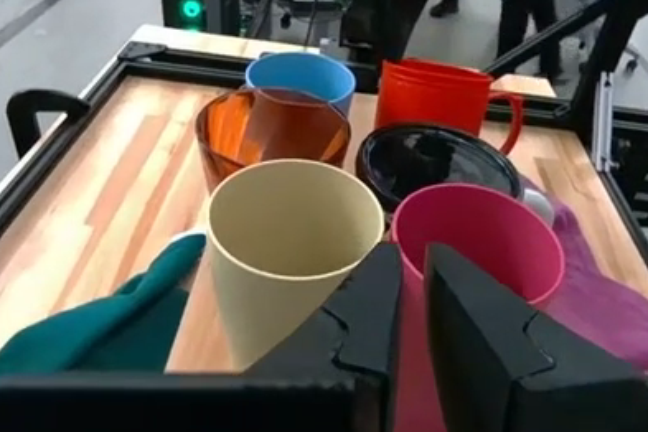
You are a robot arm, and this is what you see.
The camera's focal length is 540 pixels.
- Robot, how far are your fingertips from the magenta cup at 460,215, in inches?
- Roughly 6.1 in.
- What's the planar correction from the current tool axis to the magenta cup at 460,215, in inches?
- It's 1.3 in to the right and 2.0 in down.
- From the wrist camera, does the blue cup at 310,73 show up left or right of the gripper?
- Left.
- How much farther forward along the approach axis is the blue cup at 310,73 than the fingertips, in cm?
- The blue cup at 310,73 is 30.7 cm ahead.
